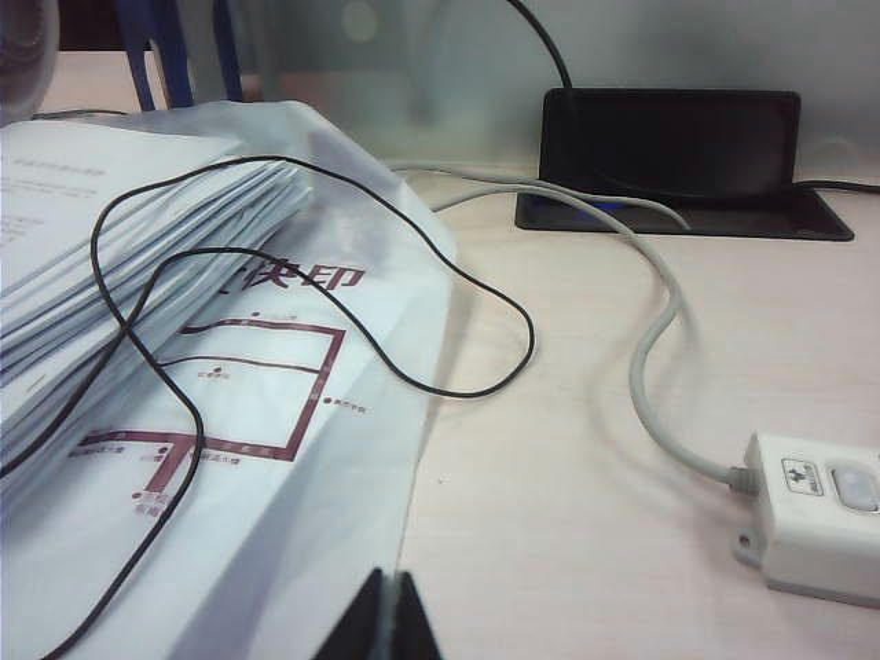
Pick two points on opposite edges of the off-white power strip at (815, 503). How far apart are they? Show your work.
Physical span ≈ 5.9 cm
Opposite edges: (803, 594), (824, 443)
Apparent span = √((824 − 803)² + (594 − 443)²) = 152 px
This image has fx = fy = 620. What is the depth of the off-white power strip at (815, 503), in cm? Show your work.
Depth = focal length × physical span / apparent span = 620 × 5.9 / 152 = 24.1 cm
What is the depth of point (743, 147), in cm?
55.6
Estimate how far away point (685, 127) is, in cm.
55.7
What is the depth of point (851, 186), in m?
0.556
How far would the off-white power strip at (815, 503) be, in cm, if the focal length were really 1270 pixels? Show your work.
Depth = focal length × physical span / apparent span = 1270 × 5.9 / 152 = 49.3 cm
